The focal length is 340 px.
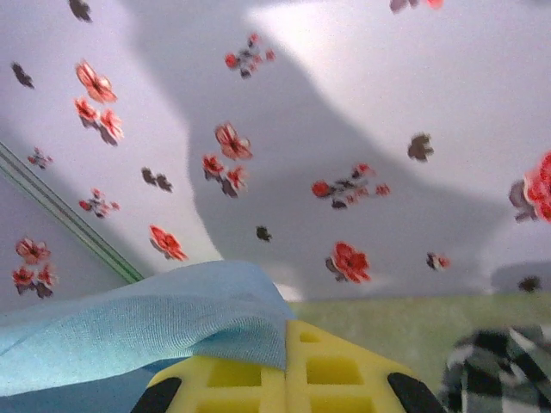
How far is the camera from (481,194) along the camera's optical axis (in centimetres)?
46.6

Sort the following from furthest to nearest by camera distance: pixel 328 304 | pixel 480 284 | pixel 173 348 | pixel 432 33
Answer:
1. pixel 328 304
2. pixel 480 284
3. pixel 432 33
4. pixel 173 348

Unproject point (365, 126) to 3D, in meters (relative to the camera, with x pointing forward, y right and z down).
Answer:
(0.453, 0.118, -0.110)

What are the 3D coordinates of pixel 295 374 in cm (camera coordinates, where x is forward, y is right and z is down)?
(6.4, 0.3, 3.2)

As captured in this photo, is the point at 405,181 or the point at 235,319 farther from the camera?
the point at 405,181

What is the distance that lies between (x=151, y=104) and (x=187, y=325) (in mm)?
525

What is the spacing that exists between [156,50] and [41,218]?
53.8 cm

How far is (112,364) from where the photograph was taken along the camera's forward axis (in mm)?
83

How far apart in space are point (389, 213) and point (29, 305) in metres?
0.77

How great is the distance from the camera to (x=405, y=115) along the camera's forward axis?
0.43 m

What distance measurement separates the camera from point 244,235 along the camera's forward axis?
68.2cm

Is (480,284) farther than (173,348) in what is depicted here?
Yes

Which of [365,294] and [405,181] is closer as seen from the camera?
[405,181]

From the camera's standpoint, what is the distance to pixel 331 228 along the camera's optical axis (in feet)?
1.96

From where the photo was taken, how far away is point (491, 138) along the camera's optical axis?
41.4 cm

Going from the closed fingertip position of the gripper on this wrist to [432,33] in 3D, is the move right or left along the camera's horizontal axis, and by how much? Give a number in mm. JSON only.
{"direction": "right", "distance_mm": 166}

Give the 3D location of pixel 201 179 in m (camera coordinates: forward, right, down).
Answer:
(0.612, -0.140, -0.050)

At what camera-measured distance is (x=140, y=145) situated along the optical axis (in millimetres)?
599

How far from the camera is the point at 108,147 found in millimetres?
626

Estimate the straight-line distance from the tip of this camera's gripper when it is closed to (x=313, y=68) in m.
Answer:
0.39

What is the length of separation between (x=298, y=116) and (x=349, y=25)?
13.4cm

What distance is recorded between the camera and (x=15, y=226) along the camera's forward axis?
72.1 cm

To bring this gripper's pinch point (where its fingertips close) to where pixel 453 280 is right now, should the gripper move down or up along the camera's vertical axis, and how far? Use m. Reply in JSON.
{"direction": "down", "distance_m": 0.093}

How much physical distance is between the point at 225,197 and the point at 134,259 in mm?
410

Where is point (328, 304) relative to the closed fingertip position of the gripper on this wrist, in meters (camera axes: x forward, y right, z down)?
(0.642, 0.109, 0.177)

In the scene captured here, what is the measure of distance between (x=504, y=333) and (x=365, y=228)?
9.93 inches

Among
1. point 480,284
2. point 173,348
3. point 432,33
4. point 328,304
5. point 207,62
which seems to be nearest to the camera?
point 173,348
